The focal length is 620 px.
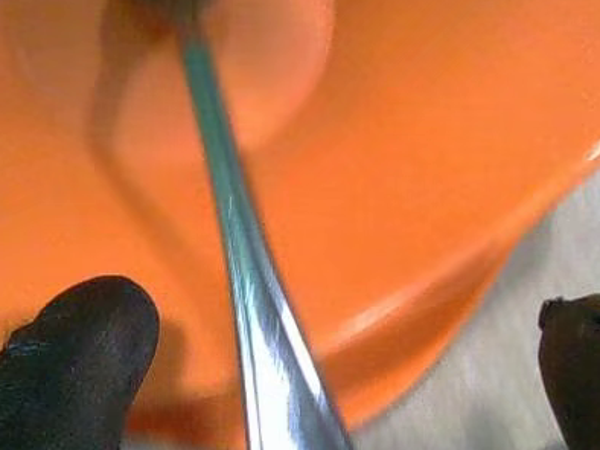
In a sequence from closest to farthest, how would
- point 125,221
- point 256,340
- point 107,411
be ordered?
1. point 107,411
2. point 256,340
3. point 125,221

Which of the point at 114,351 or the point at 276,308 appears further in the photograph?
the point at 276,308

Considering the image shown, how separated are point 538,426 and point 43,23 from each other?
200 millimetres

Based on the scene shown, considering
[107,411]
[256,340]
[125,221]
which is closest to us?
[107,411]

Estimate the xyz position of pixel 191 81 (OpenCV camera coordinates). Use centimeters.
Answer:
(-3.0, -3.9, 17.2)

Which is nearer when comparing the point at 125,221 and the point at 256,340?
the point at 256,340

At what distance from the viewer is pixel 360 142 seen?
168mm

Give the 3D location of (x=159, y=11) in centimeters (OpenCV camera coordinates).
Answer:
(-4.0, -6.0, 17.7)

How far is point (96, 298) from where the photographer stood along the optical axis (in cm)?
8.8

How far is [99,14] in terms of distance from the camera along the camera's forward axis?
176 millimetres

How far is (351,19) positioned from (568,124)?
0.07 metres

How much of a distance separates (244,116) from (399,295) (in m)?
0.08

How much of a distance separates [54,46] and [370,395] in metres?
0.14

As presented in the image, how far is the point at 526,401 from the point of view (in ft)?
0.68

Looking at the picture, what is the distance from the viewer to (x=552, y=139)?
135 mm

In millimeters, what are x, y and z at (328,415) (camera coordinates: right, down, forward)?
(5, 33, 106)

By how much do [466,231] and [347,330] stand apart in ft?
0.11

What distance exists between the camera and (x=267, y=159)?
0.572ft

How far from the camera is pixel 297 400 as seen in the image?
10.6 cm

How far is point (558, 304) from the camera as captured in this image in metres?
0.10

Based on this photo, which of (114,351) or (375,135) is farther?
(375,135)

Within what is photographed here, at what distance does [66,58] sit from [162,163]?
0.04 metres

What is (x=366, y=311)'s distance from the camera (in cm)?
12.9
